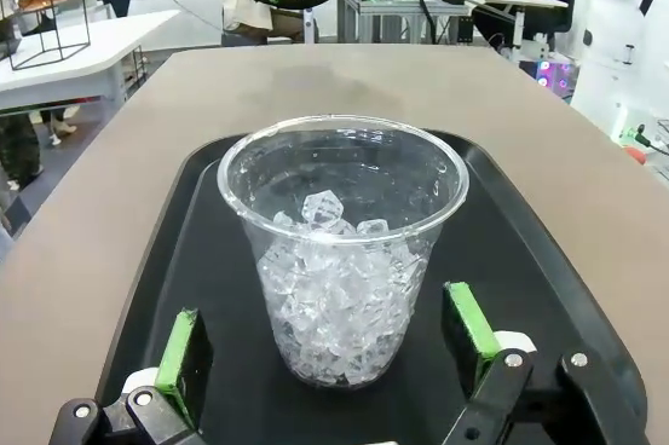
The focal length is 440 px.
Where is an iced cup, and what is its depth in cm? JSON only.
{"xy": [342, 238], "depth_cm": 13.4}
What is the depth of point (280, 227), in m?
0.133
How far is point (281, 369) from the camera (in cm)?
20.9
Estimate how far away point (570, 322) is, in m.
0.228
